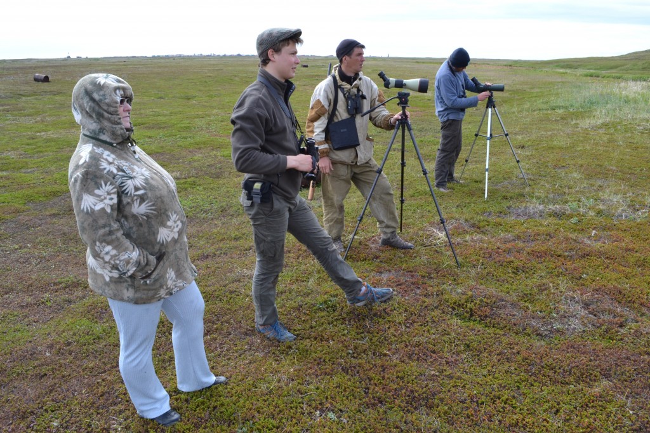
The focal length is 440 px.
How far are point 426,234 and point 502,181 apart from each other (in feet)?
11.3

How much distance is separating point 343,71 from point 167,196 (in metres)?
3.11

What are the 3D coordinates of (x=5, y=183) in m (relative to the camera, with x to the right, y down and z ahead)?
(-7.55, -0.79, 10.45)

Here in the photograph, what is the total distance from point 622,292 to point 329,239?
3.33 meters

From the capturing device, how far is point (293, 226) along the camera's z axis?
4125mm

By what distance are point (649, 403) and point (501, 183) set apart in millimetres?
6174

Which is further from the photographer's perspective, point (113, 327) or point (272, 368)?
point (113, 327)

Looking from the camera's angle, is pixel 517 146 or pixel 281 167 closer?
pixel 281 167

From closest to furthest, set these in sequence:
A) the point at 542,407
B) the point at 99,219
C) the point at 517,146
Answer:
the point at 99,219 → the point at 542,407 → the point at 517,146

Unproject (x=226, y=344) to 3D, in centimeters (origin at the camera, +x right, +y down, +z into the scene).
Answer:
(-97, 126, 435)

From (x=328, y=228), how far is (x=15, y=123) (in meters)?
18.8

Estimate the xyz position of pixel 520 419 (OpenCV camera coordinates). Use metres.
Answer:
(1.46, 1.52, 3.30)

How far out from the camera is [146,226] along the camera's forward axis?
2.90 m

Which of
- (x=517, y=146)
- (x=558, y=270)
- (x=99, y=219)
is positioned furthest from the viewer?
(x=517, y=146)

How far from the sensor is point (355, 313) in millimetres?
4730

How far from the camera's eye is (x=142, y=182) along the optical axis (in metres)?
2.83

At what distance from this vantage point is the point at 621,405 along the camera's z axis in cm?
338

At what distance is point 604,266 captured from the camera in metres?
5.46

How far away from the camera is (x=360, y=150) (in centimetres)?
562

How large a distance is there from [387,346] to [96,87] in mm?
3201

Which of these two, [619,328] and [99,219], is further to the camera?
[619,328]

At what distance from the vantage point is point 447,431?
323cm

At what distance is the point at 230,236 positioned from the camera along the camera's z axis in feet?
23.5
